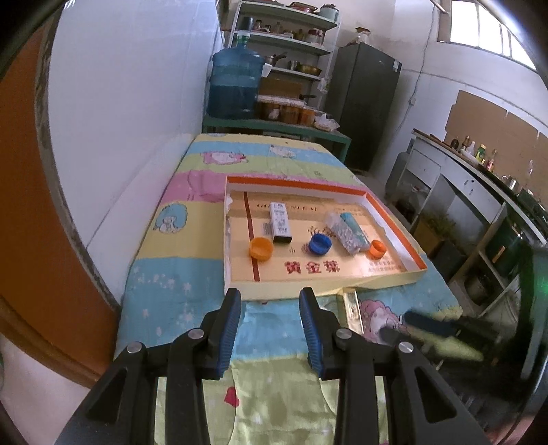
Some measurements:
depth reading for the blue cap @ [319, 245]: 29.0 centimetres
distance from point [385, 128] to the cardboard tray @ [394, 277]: 242.1 centimetres
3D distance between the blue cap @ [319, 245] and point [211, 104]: 95.8 centimetres
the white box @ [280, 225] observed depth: 29.3 centimetres
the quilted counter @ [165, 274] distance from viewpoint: 21.6 centimetres
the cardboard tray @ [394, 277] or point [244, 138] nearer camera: the cardboard tray @ [394, 277]
